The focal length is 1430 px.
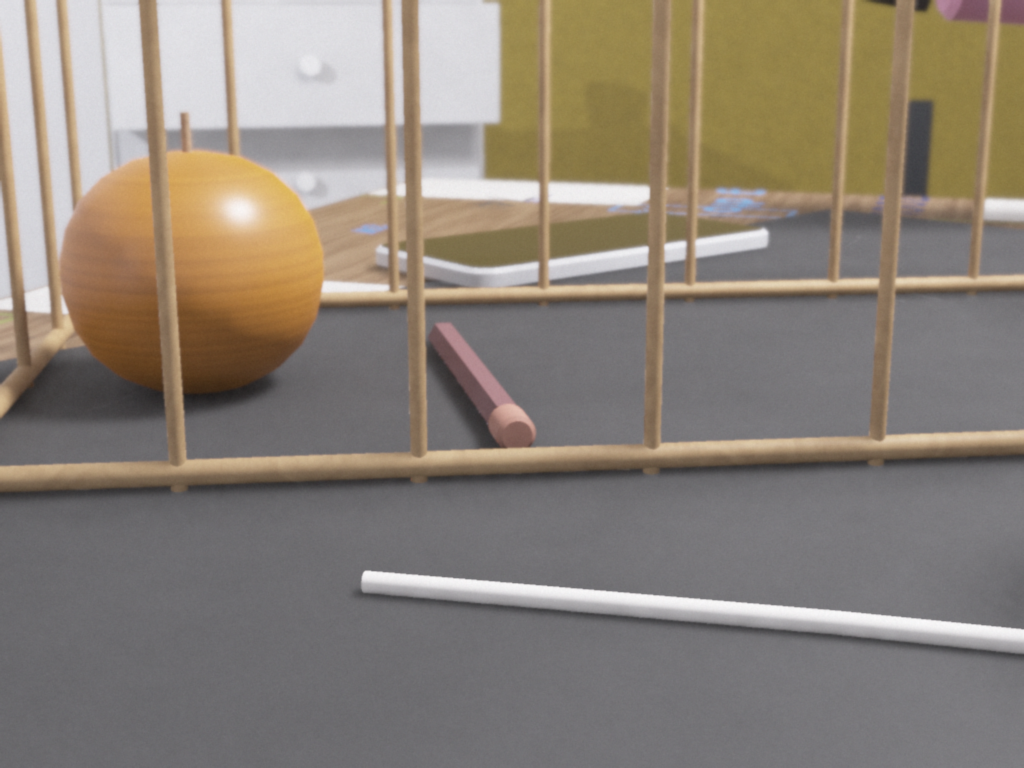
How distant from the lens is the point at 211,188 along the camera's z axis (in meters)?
0.35

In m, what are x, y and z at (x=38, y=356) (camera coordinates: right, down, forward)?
(-0.129, -0.008, 0.392)

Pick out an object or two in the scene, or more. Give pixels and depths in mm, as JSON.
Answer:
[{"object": "pencil", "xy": [483, 389], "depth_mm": 347}]

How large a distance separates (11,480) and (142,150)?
181.4 cm

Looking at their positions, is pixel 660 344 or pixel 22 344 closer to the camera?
pixel 660 344

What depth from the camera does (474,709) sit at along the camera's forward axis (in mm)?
206

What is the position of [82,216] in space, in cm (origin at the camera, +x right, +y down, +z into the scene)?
(-10.6, -4.1, 35.3)

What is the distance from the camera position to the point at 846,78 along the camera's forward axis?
0.48 meters

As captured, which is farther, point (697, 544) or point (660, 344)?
point (660, 344)

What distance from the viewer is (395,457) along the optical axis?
0.994 feet

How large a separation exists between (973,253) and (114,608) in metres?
0.35

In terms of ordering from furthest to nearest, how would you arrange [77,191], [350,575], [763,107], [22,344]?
[763,107] > [77,191] > [22,344] > [350,575]

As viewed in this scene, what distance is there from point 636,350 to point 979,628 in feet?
0.68

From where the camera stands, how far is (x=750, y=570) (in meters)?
0.26

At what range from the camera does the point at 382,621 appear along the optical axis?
236mm

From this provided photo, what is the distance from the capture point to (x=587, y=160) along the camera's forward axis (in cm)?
329.7

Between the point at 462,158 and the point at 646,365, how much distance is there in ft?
6.09

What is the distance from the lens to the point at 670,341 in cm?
43.2
